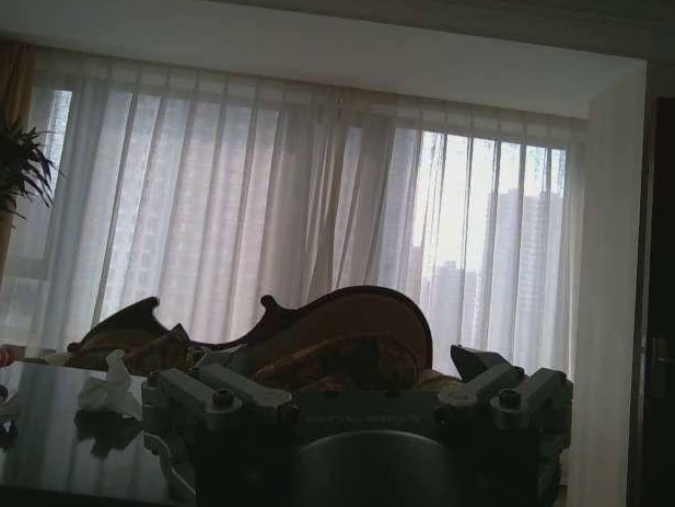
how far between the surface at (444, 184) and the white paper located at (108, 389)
2476 millimetres
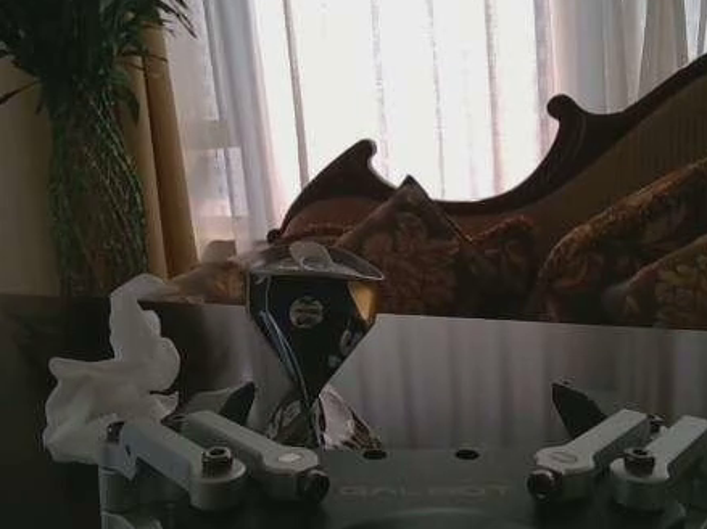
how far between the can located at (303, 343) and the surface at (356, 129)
2216 millimetres
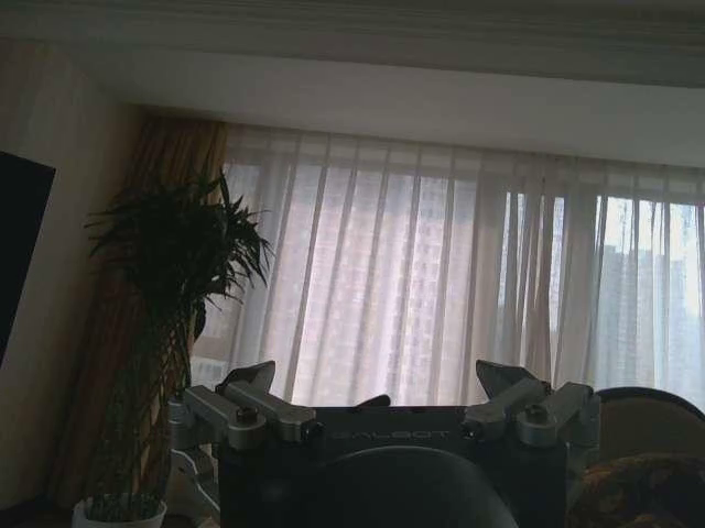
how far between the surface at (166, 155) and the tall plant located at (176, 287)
1156 millimetres
